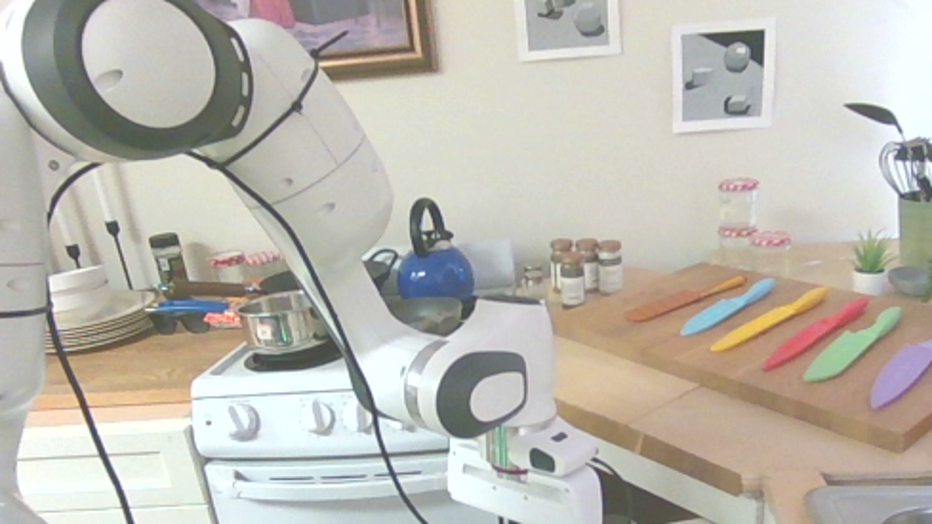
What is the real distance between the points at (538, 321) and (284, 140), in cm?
32.4
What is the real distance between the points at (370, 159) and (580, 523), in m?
0.421
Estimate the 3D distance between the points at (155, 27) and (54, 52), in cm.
5.1
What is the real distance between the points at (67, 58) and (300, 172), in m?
0.168
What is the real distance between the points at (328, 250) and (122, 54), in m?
0.213
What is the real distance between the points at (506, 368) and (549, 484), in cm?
15.6
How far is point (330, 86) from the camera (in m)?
0.539
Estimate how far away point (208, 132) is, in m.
0.436
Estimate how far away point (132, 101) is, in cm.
39.8
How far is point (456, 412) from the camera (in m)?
0.693
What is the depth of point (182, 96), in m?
0.411
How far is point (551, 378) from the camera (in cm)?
79.0
